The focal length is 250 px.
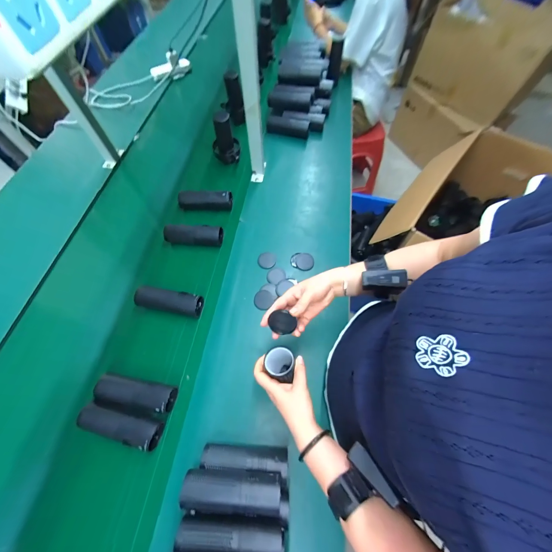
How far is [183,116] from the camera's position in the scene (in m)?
1.10

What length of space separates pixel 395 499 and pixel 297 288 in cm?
31.1

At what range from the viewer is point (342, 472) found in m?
0.33

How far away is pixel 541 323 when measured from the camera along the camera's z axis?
0.584 ft

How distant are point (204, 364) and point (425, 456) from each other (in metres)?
0.50

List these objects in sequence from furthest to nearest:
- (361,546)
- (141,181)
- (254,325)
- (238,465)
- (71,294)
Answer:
(71,294), (141,181), (254,325), (238,465), (361,546)

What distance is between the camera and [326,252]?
73.1cm

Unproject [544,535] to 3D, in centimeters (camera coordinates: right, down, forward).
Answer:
(14.6, 14.1, 13.5)

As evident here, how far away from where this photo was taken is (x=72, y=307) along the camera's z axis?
1518 millimetres

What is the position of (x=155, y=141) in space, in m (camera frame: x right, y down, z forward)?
(-0.570, -0.636, 1.172)

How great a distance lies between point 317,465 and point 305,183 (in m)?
0.78

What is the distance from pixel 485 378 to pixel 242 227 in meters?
0.66

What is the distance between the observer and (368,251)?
3.823ft

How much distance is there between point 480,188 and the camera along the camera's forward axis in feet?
3.77

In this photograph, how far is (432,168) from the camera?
3.507ft

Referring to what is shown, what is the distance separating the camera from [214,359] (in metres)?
0.59

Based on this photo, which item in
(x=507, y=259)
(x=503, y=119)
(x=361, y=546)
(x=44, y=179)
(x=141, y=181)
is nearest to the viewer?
(x=507, y=259)

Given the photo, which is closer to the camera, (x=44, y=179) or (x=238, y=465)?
(x=238, y=465)

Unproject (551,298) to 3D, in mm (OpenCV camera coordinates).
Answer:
(199, 17, 179)

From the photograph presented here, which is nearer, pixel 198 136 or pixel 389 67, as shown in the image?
pixel 198 136

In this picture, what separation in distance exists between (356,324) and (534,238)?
338mm

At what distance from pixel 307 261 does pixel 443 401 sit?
53.8 centimetres
